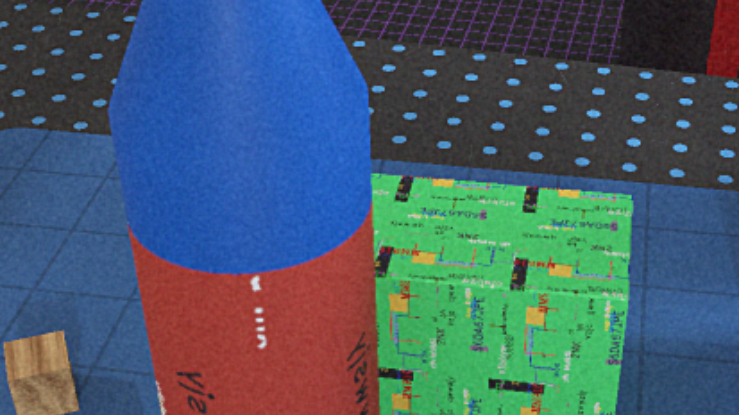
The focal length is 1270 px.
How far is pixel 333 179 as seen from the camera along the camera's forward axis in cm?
36.4

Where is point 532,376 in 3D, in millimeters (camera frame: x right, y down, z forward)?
(64, 67, 496)

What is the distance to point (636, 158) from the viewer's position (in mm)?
684

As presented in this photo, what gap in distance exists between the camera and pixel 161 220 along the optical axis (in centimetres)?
36.6

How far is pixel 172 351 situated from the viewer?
39.8 cm

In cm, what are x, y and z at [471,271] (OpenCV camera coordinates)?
(3.9, 2.4, 48.2)

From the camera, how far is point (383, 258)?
1.606ft

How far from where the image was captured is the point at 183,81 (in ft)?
1.130

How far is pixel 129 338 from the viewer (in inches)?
22.62

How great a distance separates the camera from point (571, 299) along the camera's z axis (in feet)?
1.541
